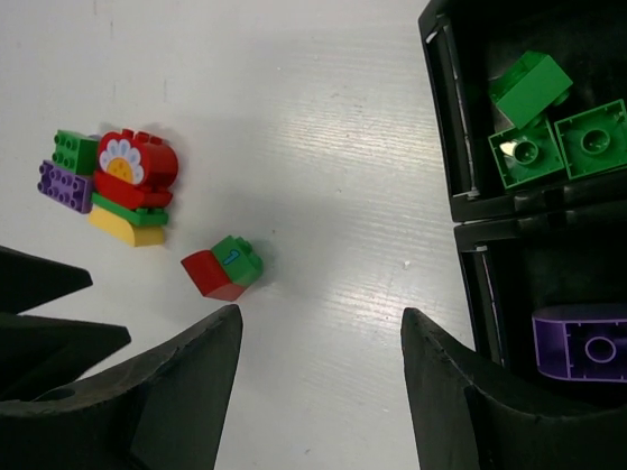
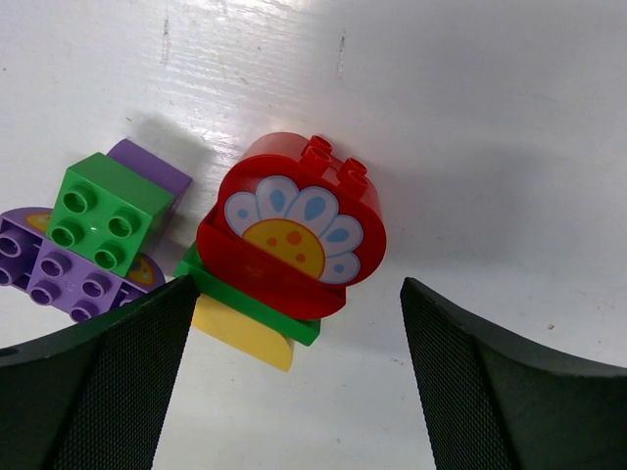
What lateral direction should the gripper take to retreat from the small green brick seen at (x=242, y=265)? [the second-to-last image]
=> right
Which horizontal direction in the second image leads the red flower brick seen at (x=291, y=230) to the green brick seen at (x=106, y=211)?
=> left
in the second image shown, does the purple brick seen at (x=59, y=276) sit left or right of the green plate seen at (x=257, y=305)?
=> left
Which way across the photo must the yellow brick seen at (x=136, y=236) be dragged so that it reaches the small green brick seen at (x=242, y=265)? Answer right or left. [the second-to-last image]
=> right
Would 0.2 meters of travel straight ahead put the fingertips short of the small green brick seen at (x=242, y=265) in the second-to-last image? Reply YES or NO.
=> NO
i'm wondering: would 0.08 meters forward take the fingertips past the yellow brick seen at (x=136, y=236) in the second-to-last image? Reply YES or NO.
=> NO
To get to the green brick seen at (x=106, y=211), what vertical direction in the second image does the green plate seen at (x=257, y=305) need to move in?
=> up
